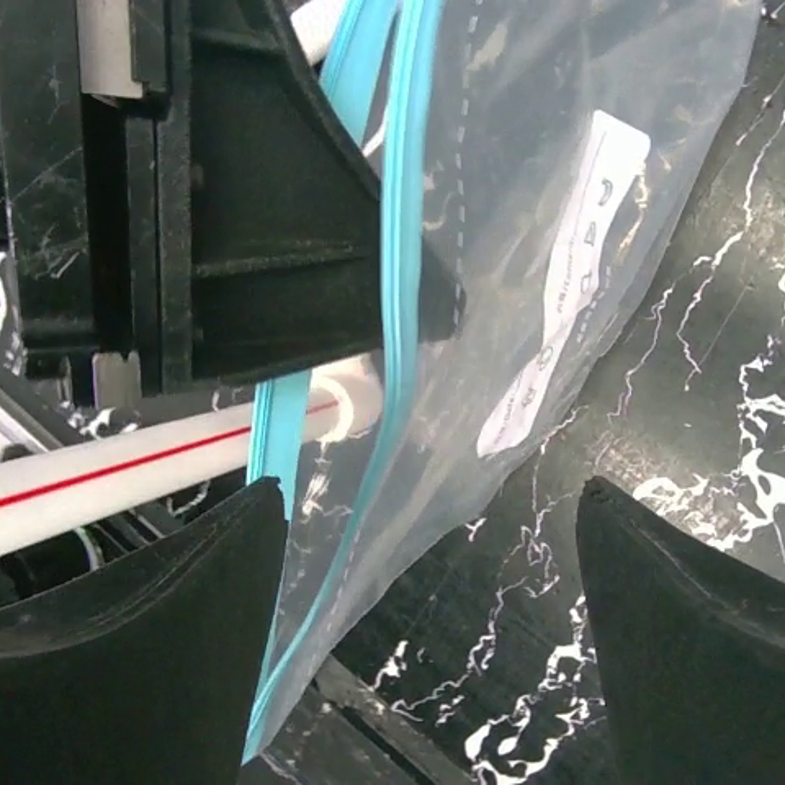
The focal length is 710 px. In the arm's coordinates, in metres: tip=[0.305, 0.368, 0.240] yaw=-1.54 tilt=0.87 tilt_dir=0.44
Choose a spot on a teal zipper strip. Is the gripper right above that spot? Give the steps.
Teal zipper strip: pixel (399, 192)
Spot straight below the gripper: (621, 397)
Gap right in the picture ~ -0.008 m
Gap up in the picture ~ 0.063 m
Picture right, in the arm's axes = (cos(yaw), sin(yaw)) = (cos(-1.54), sin(-1.54)) = (0.031, -1.000)
Picture up, in the arm's axes = (-sin(yaw), cos(yaw)) = (1.000, 0.031)
Move = gap right * picture right + gap up * picture up = -0.008 * (0.031, -1.000) + 0.063 * (1.000, 0.031) = (0.063, 0.010) m
New position = tip + move = (0.305, 0.368) + (0.063, 0.010) = (0.368, 0.378) m
Length of the move = sqrt(0.063**2 + 0.010**2) = 0.064 m
Lined up (within 0.02 m)? 0.064 >= 0.02, so no
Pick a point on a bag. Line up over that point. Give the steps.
Bag: pixel (627, 80)
Spot straight below the gripper: (621, 397)
Gap right in the picture ~ 0.005 m
Gap up in the picture ~ 0.142 m
Picture right, in the arm's axes = (cos(yaw), sin(yaw)) = (cos(-1.54), sin(-1.54)) = (0.031, -1.000)
Picture up, in the arm's axes = (-sin(yaw), cos(yaw)) = (1.000, 0.031)
Move = gap right * picture right + gap up * picture up = 0.005 * (0.031, -1.000) + 0.142 * (1.000, 0.031) = (0.142, -0.001) m
New position = tip + move = (0.305, 0.368) + (0.142, -0.001) = (0.447, 0.367) m
Length of the move = sqrt(0.142**2 + (-0.001)**2) = 0.142 m
Lined up before moving (within 0.02 m)? 0.142 >= 0.02, so no
